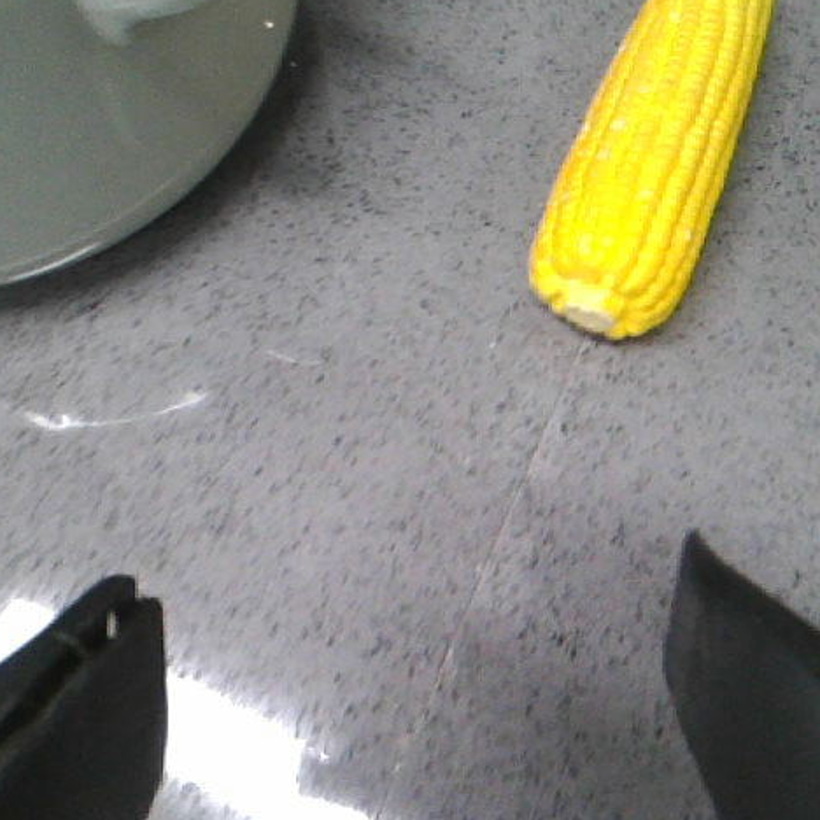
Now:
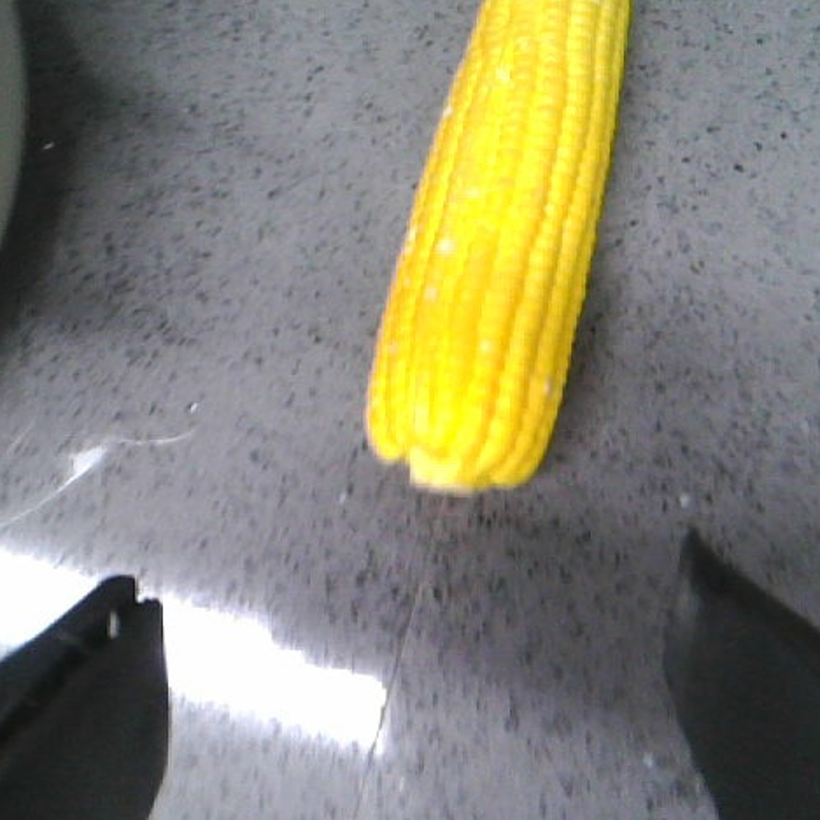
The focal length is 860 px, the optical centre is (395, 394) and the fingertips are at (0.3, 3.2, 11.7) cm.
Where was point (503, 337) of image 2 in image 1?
[658, 190]
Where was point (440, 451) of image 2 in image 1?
[597, 270]
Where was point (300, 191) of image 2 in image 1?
[487, 115]
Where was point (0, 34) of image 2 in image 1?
out of view
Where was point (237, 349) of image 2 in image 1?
[420, 223]
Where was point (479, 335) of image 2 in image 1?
[639, 186]
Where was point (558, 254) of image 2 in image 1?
[707, 143]
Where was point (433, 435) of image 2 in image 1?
[593, 255]
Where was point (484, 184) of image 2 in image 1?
[653, 84]
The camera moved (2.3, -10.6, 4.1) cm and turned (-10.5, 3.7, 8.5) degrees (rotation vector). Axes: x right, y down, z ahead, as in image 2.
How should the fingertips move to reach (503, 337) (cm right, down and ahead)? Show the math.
Same point in image 1: (658, 190)
Lens distortion: small
Without the rotation = (658, 190) rotated by (10.5, -3.7, -8.5) degrees = (567, -16)
Parallax in y = -16 − 337 = -353 px
Pixels from centre = -16 − 394 = -410 px
Depth = (focal length × move down − pixels from centre × move ahead) ÷ parallax = (860 × (-10.6) − (-410) × 4.1) ÷ (-353) = (-9116 − (-1681)) ÷ (-353) = -7435 ÷ (-353) = 21.1 cm
Right of the camera = (x − centre x) × depth ÷ focal length = (503 − 395) × 21.1 ÷ 860 = 2.6 cm
Down from the camera = (y − centre y) × depth ÷ focal length = (337 − 394) × 21.1 ÷ 860 = -1.4 cm
From the fingertips = (right, down, depth) − fingertips = (2.6, -1.4, 21.1) − (0.3, 3.2, 11.7) = (2.3, -4.6, 9.4) cm
Would closing now pinch that exact spot? no
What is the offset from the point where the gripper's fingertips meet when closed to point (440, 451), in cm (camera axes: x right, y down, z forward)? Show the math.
Same point in image 1: (597, 270)
Lens distortion: small
Without the rotation = (597, 270) rotated by (10.5, -3.7, -8.5) degrees = (514, 80)
Parallax in y = 80 − 451 = -371 px
Pixels from centre = 80 − 394 = -314 px
Depth = (focal length × move down − pixels from centre × move ahead) ÷ parallax = (860 × (-10.6) − (-314) × 4.1) ÷ (-371) = (-9116 − (-1287.4)) ÷ (-371) = -7828.6 ÷ (-371) = 21.1 cm
Right of the camera = (x − centre x) × depth ÷ focal length = (440 − 395) × 21.1 ÷ 860 = 1.1 cm
Down from the camera = (y − centre y) × depth ÷ focal length = (451 − 394) × 21.1 ÷ 860 = 1.4 cm
From the fingertips = (right, down, depth) − fingertips = (1.1, 1.4, 21.1) − (0.3, 3.2, 11.7) = (0.8, -1.8, 9.4) cm
Would closing now pinch that exact spot? no
